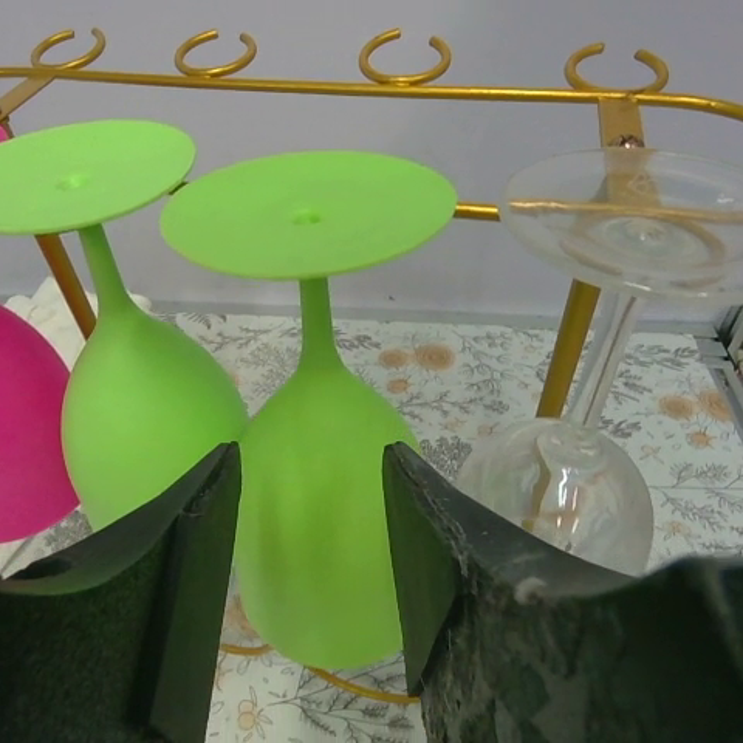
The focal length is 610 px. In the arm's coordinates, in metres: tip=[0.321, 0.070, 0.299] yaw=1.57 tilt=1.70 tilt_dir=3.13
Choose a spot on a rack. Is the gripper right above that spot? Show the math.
Rack: pixel (621, 124)
Spot straight below the gripper: (332, 621)
Offset right in the image ≈ 0.100 m
Offset up in the image ≈ 0.096 m
Image right, in the arm's axes = (cos(yaw), sin(yaw)) = (cos(1.57), sin(1.57)) = (0.001, 1.000)
Image up, in the arm's axes = (-sin(yaw), cos(yaw)) = (-1.000, 0.001)
Move = offset right × image right + offset up × image up = 0.100 × (0.001, 1.000) + 0.096 × (-1.000, 0.001) = (-0.096, 0.100) m
Target = tip + move = (0.321, 0.070) + (-0.096, 0.100) = (0.225, 0.170) m
Distance to move = √((-0.096)² + 0.100²) = 0.139 m
Lined up (within 0.02 m)? 0.139 ≥ 0.02, so no
